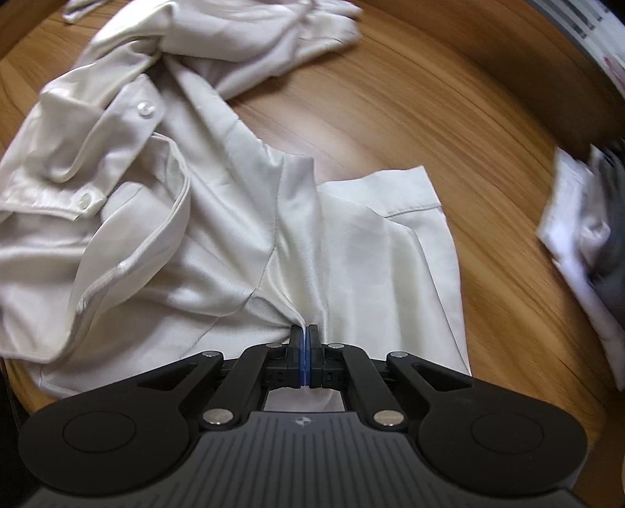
Query: Tell me: the surface at [380, 11] or the surface at [495, 326], which is nearer the camera?
Result: the surface at [495, 326]
Query: What's the camera's distance to the surface at [303, 45], in cm?
Result: 21.1cm
Query: Who is nearer to the camera, the surface at [410, 425] or the surface at [540, 269]?
Result: the surface at [410, 425]
Query: Give me the depth of the surface at [538, 156]. (Unit: cm)
Result: 23.6cm
